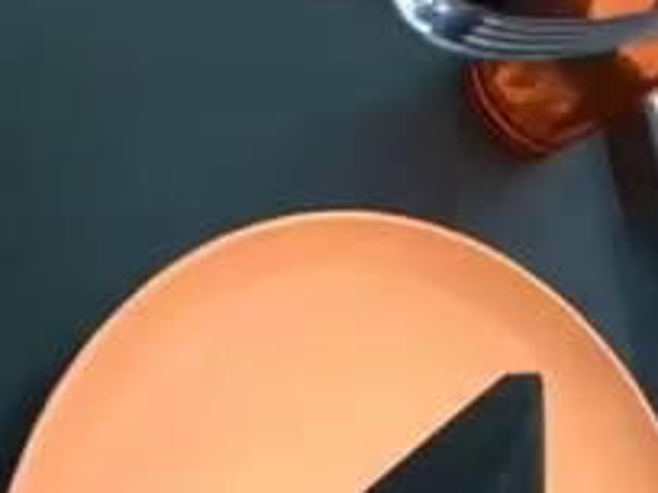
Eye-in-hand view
Input: The spot at 346,146 — depth? Measure in inches. A rough figure will do.
Output: About 16 inches
Input: I need the actual distance from the spot at 195,88 to the spot at 301,291, not the on-screen one. Measure in inches. A rough figure will do.
Output: About 3 inches
Input: At what distance from the camera does the spot at 114,475 appear? Measure in inches. A rough figure will do.
Output: About 12 inches
